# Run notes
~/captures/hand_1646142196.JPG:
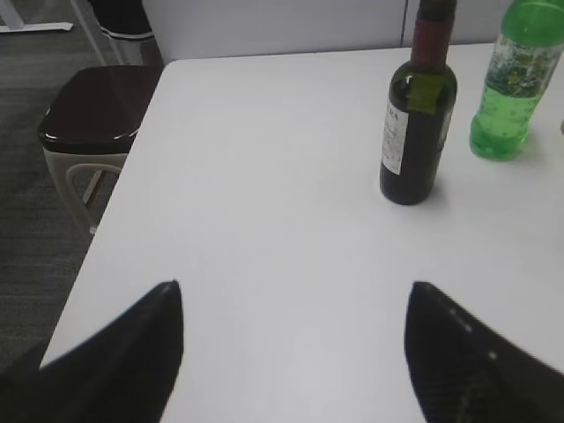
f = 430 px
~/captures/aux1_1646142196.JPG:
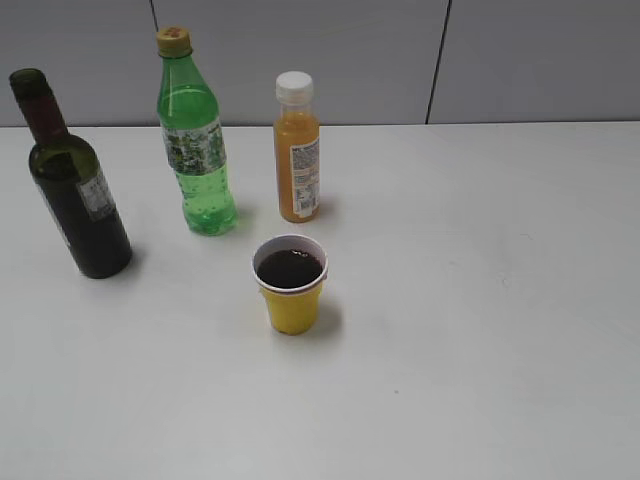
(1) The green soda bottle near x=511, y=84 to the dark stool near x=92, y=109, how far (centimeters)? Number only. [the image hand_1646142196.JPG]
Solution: 88.9
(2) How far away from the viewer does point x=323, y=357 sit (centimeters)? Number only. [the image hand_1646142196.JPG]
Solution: 40.6
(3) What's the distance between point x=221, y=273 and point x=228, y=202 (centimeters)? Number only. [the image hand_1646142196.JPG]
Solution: 10.0
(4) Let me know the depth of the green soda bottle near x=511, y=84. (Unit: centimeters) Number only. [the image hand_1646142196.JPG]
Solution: 46.2
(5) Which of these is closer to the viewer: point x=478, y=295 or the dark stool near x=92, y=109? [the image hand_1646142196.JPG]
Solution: point x=478, y=295
